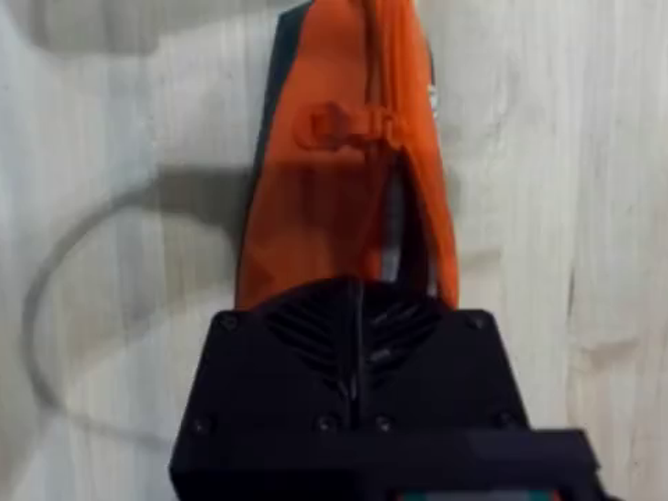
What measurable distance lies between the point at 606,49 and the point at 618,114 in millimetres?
37

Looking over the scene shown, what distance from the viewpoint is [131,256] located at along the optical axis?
0.264 metres

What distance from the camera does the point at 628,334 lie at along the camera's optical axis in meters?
0.308

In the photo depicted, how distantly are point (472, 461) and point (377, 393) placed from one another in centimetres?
3.5

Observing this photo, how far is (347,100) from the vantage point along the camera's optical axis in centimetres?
20.0

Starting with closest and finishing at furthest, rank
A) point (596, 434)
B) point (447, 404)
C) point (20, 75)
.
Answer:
point (447, 404), point (20, 75), point (596, 434)

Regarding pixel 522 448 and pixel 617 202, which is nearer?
pixel 522 448

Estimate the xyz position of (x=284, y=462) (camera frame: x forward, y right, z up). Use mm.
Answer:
(114, -11, -47)

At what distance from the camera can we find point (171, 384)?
27.8 cm

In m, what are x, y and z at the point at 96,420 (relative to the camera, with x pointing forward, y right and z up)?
(0.277, -0.126, -0.091)

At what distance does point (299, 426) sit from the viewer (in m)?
0.126

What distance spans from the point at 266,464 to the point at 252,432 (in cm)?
1.2

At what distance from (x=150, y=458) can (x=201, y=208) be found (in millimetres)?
141

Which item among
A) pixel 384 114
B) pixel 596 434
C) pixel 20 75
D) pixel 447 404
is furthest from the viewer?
pixel 596 434

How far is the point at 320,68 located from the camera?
207 mm

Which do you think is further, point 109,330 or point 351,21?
point 109,330

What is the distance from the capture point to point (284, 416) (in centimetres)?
13.0

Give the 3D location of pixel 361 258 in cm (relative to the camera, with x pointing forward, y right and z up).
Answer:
(21.4, 1.2, -0.3)

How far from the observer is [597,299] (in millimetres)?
301

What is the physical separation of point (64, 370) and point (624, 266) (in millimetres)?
319

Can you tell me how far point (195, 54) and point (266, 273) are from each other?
115 mm

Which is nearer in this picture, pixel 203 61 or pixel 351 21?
pixel 351 21

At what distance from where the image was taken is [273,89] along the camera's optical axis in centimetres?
25.4
